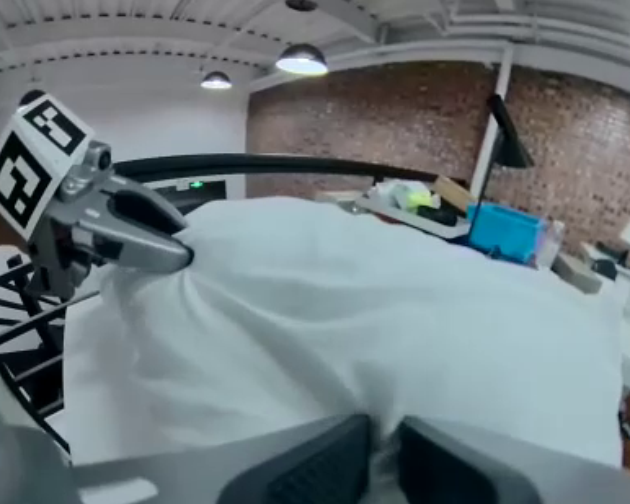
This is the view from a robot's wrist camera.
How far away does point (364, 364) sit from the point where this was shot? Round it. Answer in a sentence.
The camera is 0.1 m from point (364, 364).
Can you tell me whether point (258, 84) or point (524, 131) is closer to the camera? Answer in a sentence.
The nearer one is point (524, 131).
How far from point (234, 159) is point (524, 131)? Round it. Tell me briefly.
Approximately 2.7 m.
